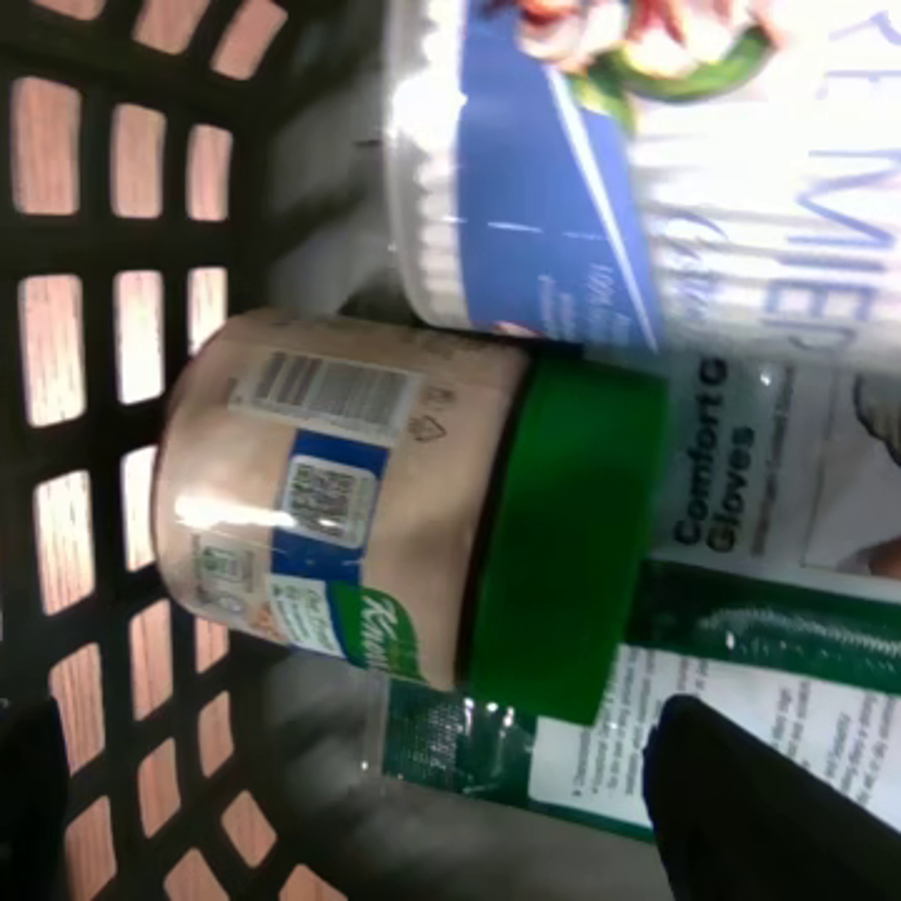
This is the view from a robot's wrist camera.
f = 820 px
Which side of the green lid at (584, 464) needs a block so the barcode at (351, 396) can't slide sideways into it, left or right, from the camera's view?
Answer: left
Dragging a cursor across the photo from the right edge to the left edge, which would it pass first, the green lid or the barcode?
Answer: the green lid
